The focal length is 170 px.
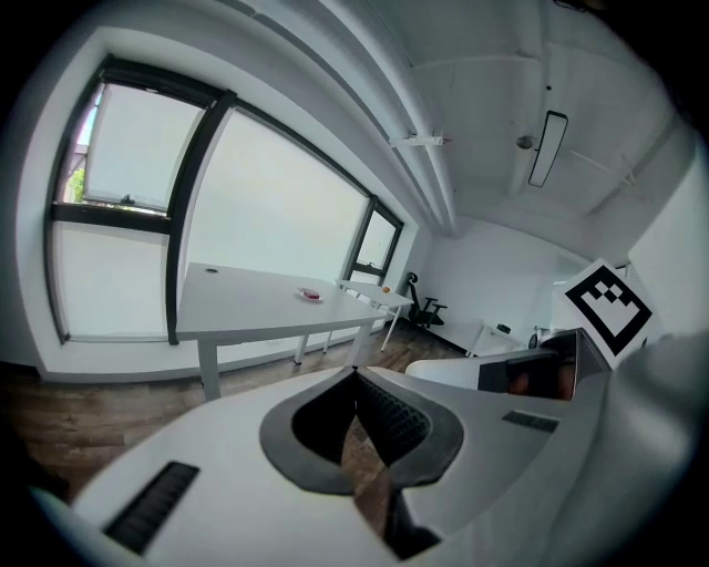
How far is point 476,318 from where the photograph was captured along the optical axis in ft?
8.48

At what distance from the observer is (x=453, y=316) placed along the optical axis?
2812 mm

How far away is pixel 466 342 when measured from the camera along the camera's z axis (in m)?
2.65

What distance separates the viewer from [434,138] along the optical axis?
0.82 meters
